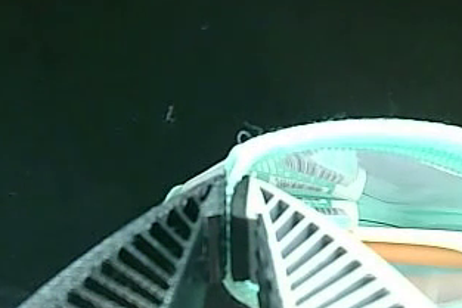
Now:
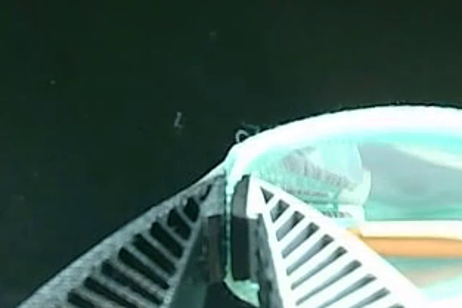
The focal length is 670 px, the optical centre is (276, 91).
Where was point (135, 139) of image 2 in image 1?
[127, 133]
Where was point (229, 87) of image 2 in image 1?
[221, 80]
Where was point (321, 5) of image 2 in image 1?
out of view
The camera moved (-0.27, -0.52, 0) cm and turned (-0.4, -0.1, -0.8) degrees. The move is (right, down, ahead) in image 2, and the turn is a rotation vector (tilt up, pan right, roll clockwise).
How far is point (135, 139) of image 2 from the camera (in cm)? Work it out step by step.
Match in image 1: (127, 133)
Lens distortion: small
Without the rotation = (127, 133) rotated by (0.4, 0.1, 0.8) degrees = (128, 126)
Disparity in y = 126 − 139 = -13 px
Pixels from centre = 126 − 91 = 35 px
Depth = (focal length × move down − pixels from centre × move ahead) ÷ disparity = (670 × (-0.52) − 35 × 0) ÷ (-13) = (-348.4 − 0) ÷ (-13) = -348.4 ÷ (-13) = 26.8 cm
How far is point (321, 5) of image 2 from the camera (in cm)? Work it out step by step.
Match in image 1: out of view, so can't triangulate
Depth by eye ≈ 28.5 cm
